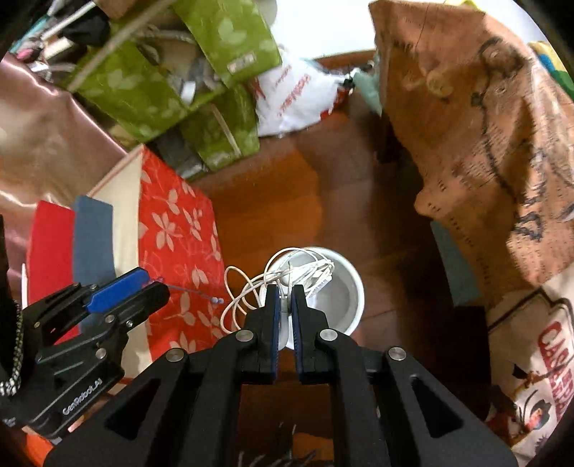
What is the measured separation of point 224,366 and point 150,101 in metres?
0.516

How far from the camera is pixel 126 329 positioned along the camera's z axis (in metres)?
0.099

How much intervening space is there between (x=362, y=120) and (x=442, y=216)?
1.962 ft

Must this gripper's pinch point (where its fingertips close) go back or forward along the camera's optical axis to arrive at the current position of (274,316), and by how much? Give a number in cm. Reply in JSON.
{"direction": "back", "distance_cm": 3.7}

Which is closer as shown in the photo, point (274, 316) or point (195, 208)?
point (274, 316)

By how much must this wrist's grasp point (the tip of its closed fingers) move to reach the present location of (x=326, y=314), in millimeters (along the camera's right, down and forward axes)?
(112, 151, 380)

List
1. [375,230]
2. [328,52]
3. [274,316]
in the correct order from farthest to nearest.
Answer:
[328,52] > [375,230] > [274,316]

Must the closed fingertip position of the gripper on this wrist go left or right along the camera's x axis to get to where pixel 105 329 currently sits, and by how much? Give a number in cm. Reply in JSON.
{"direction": "left", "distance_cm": 9.6}

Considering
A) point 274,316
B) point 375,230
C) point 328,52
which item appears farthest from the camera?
point 328,52

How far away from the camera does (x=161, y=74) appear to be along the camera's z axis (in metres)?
0.306

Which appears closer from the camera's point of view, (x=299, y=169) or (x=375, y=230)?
(x=375, y=230)

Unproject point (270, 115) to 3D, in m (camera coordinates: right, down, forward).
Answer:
(-0.033, -0.405, 0.655)

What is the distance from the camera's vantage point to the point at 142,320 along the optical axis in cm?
11.2

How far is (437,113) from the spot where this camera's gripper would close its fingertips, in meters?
0.305

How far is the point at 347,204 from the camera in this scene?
0.594m

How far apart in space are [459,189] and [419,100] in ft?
0.530

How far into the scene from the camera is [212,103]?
498 mm

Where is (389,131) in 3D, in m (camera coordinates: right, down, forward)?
(0.263, -0.254, 0.440)

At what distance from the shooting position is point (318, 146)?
674 millimetres

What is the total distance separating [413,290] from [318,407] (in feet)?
1.307

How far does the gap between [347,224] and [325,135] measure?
325mm

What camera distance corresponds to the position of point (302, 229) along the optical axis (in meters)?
0.609

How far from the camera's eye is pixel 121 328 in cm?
9.6

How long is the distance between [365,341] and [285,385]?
24.0 centimetres

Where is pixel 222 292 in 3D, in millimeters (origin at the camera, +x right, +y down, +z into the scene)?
(-151, 146, 554)

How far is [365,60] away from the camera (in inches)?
28.54

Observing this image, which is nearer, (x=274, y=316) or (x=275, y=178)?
(x=274, y=316)
